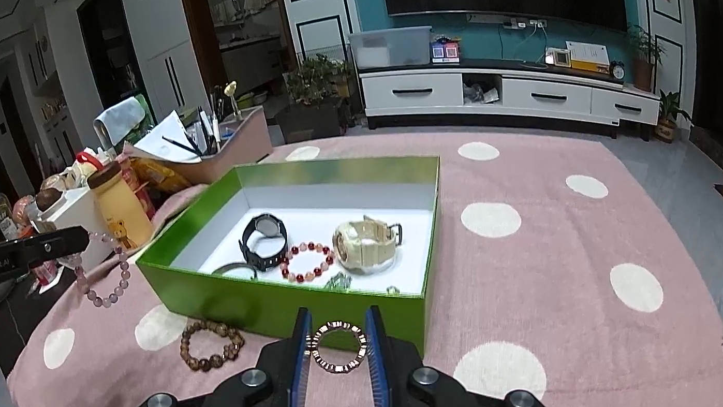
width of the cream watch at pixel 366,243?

My estimate is 6.6 centimetres.

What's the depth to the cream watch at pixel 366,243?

Looks like 29.4 centimetres.

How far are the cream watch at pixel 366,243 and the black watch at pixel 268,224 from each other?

roughly 14.1 centimetres

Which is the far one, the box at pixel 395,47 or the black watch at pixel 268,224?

The box is more distant.

